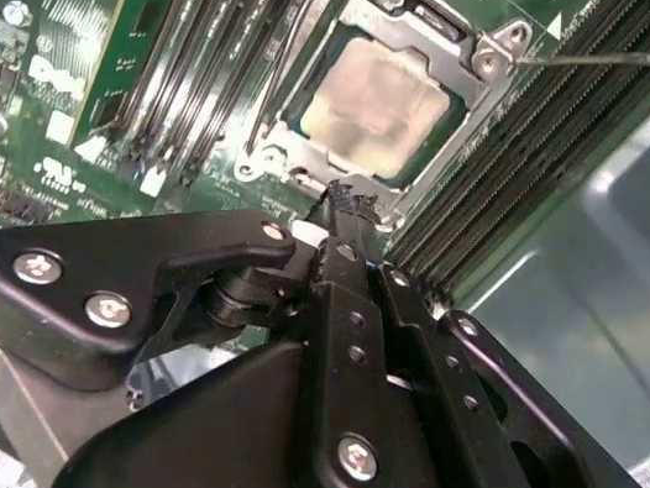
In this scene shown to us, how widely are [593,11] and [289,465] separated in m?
0.175

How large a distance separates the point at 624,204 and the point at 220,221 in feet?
0.513

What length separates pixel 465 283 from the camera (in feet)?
0.745

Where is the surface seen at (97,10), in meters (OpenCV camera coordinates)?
(-0.076, -0.078, 0.161)

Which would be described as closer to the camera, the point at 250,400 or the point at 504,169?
the point at 250,400

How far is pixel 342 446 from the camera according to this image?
6.3 cm

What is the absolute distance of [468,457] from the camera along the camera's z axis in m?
0.072

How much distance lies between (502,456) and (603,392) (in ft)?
0.332

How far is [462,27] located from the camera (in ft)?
0.543

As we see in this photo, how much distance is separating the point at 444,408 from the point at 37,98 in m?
0.177

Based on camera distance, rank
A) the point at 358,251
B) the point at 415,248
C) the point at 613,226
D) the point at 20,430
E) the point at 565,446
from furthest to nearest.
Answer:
the point at 415,248 → the point at 613,226 → the point at 358,251 → the point at 565,446 → the point at 20,430

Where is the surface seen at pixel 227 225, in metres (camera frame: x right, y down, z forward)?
(-0.021, -0.004, 0.106)

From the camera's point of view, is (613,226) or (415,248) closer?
(613,226)

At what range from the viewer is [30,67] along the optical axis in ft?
0.558

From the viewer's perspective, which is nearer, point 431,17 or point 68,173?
point 431,17

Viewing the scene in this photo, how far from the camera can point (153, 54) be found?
165 millimetres

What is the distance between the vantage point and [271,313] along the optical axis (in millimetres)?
113

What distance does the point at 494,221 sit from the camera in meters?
0.210

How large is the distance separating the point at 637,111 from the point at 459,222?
0.250 feet

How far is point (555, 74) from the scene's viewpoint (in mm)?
177

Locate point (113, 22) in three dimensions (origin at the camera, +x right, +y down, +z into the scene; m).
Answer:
(-0.058, -0.061, 0.132)

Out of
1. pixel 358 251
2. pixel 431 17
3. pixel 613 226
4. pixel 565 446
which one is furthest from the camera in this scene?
pixel 613 226

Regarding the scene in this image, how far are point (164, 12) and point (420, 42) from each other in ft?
0.276
